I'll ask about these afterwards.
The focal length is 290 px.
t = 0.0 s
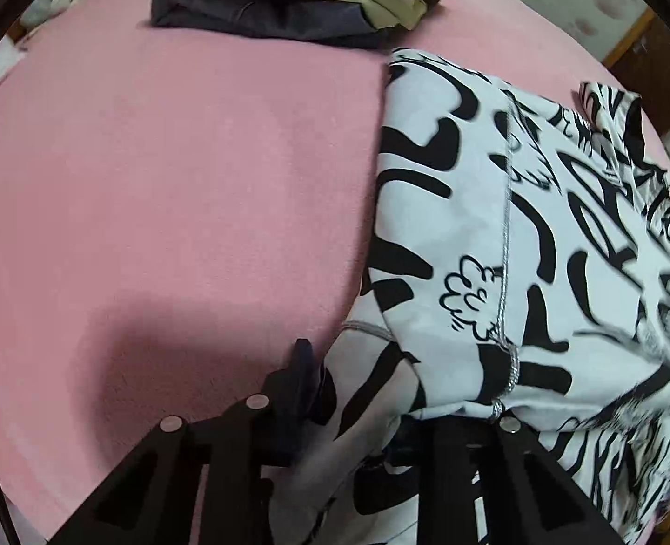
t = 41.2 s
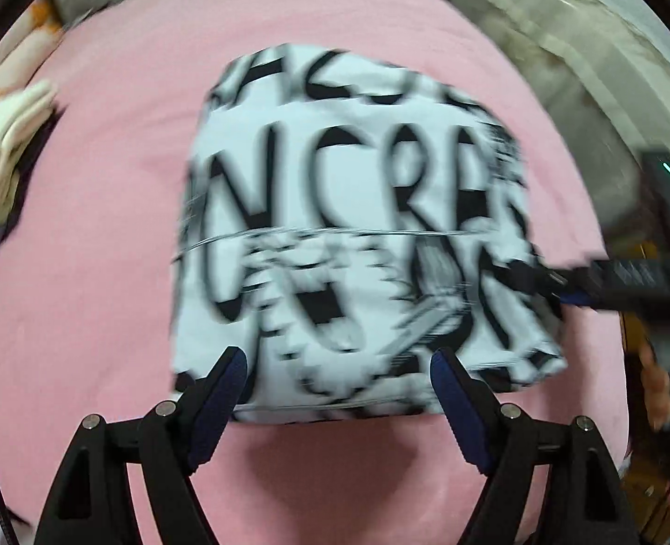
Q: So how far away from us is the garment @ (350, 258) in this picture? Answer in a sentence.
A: In camera coordinates, the garment @ (350, 258) has a depth of 0.224 meters.
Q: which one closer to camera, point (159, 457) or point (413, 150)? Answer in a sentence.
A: Between point (159, 457) and point (413, 150), the one more in the foreground is point (159, 457).
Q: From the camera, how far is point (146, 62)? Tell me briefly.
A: Along the camera's viewing axis, point (146, 62) is 0.364 meters out.
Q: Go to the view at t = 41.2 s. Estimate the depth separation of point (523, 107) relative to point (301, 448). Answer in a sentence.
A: Seen from the camera, point (523, 107) lies further off than point (301, 448) by about 0.144 meters.
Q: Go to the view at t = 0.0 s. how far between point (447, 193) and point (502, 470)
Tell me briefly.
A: From point (447, 193) to point (502, 470) it is 0.128 meters.
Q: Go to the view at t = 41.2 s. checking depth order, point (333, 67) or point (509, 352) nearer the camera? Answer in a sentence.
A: Comparing point (333, 67) with point (509, 352), the nearer to the camera is point (509, 352).
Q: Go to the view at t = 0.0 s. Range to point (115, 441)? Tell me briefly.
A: The range from the camera to point (115, 441) is 0.085 meters.
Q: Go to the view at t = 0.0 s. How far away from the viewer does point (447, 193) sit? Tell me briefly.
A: The depth at point (447, 193) is 0.139 meters.
